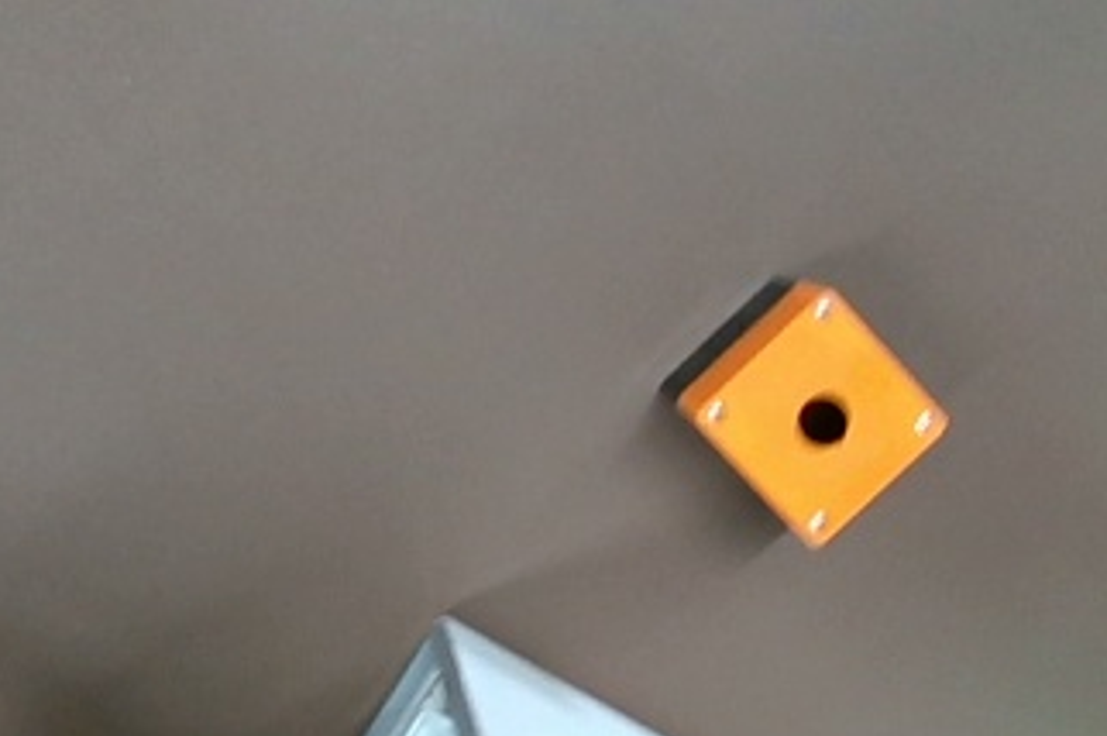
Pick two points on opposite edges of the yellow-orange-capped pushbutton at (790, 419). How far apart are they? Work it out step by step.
Real span ≈ 7.5 cm
Edges: (737, 469), (878, 338)
Apparent span = sqrt((878 - 737)^2 + (469 - 338)^2) = 192 px
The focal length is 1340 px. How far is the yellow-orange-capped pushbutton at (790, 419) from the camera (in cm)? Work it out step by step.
Depth = focal length * real span / apparent span = 1340 * 7.5 / 192 = 52.3 cm
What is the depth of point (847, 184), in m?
0.569
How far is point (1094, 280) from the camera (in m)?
0.588
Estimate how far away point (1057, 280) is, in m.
0.587
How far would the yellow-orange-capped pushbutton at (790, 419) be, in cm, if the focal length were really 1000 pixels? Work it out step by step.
Depth = focal length * real span / apparent span = 1000 * 7.5 / 192 = 39.1 cm
